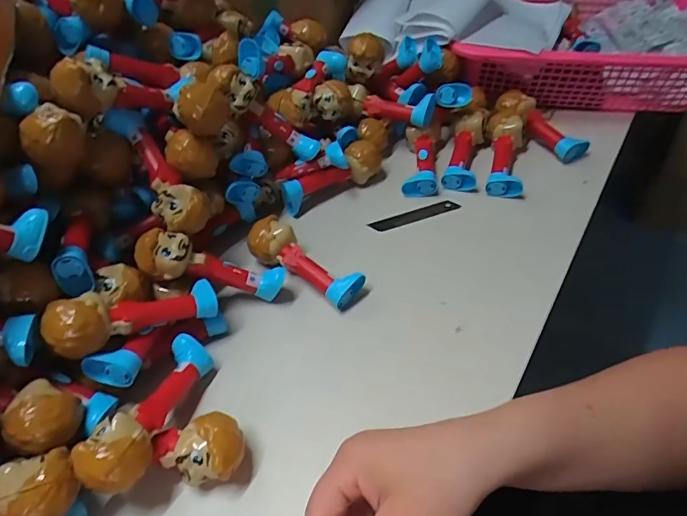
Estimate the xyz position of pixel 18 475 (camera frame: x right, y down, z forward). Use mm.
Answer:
(-195, 130, 283)

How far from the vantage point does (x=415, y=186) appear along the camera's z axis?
52.2 centimetres

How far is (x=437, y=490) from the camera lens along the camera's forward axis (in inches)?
10.22

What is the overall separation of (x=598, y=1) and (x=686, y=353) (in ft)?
1.90

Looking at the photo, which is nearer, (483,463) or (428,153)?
(483,463)

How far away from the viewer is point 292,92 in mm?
506

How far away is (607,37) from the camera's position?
26.12 inches

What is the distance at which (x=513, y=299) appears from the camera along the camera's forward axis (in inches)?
22.85

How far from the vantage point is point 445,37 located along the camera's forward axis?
0.57 meters

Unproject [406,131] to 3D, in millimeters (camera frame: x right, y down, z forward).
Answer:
(78, -156, 584)

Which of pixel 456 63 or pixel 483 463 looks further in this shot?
pixel 456 63

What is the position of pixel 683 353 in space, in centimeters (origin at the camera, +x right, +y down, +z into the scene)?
(24.7, 6.9, 34.3)

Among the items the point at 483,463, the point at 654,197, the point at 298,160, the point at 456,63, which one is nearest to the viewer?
the point at 483,463

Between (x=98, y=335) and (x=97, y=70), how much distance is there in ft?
0.68

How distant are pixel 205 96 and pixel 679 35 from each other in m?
0.70

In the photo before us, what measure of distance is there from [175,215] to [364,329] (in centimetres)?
19.8

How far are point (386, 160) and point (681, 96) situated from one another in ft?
1.24

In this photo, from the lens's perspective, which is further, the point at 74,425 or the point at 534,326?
the point at 534,326

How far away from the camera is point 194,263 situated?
41.2 centimetres

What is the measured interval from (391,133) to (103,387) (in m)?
0.44

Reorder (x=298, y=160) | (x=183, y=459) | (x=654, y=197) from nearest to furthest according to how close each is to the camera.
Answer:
(x=183, y=459)
(x=298, y=160)
(x=654, y=197)

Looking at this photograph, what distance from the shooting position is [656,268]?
1.39m

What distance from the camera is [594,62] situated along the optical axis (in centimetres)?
54.9
